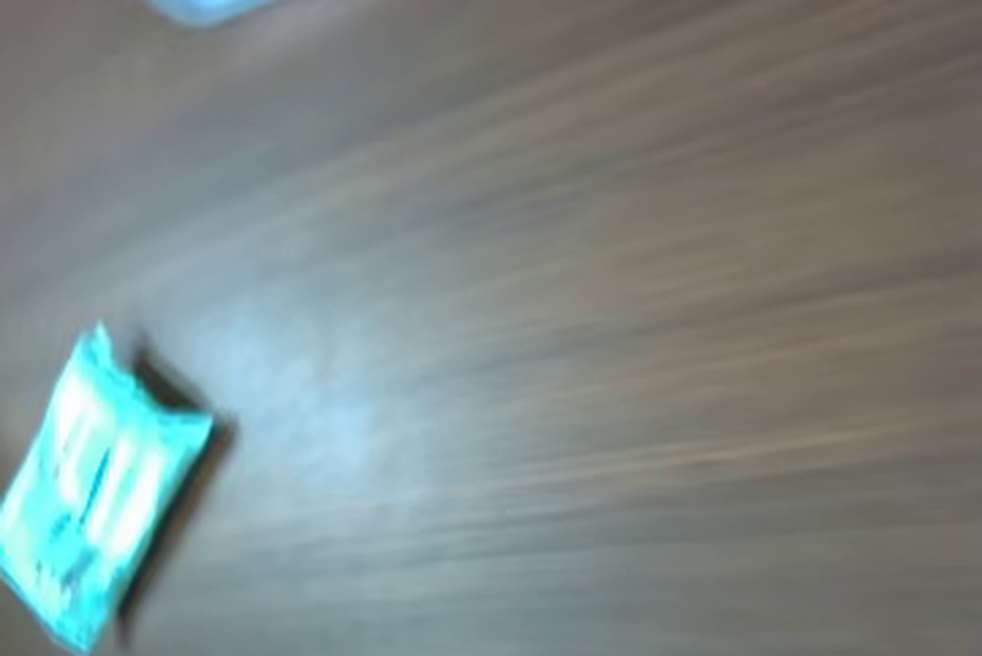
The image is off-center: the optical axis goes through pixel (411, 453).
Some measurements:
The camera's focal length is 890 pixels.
pos of the green packet relative to cam, x right, y up, z forward, in cm (-15.5, -3.3, 40.4)
